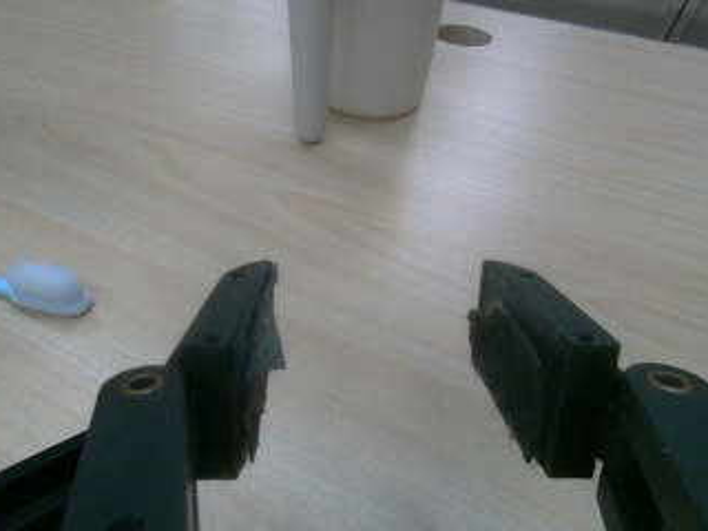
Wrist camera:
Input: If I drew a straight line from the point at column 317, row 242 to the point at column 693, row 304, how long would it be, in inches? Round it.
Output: 6
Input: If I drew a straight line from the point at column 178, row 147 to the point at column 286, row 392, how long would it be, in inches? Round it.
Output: 6
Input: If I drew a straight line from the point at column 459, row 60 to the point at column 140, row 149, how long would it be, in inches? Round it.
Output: 9
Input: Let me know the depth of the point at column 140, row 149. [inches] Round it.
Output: 10
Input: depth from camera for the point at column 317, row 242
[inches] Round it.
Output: 8
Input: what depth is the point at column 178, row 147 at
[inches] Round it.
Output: 10
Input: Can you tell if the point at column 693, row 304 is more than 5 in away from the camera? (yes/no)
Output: yes
